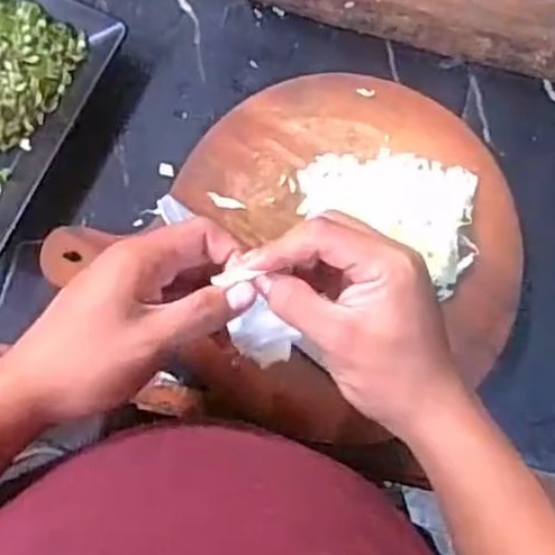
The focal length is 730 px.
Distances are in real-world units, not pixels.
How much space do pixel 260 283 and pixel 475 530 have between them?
170 millimetres

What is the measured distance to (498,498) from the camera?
0.388 meters

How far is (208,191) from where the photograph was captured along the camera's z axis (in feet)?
1.724

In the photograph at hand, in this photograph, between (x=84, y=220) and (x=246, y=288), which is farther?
(x=84, y=220)

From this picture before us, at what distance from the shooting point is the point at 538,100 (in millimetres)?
558

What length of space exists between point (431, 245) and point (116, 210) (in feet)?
0.750

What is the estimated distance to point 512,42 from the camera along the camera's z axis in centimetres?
53.1

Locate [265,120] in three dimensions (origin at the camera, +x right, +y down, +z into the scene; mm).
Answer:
(-8, -117, 531)

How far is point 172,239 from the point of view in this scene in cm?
41.3

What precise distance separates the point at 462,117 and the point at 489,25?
0.072 m

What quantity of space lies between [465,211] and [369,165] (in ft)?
0.254

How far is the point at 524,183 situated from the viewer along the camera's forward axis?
557 mm

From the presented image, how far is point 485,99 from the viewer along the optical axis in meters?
0.559

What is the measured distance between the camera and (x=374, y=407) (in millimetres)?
397

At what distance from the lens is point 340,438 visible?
1.716ft

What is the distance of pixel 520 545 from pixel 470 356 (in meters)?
0.156

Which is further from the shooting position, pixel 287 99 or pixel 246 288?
pixel 287 99

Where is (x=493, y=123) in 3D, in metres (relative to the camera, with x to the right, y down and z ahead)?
(0.170, -0.122, 0.560)

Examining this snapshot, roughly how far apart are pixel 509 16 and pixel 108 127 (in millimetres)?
310

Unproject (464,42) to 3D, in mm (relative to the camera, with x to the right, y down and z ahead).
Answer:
(142, -179, 535)
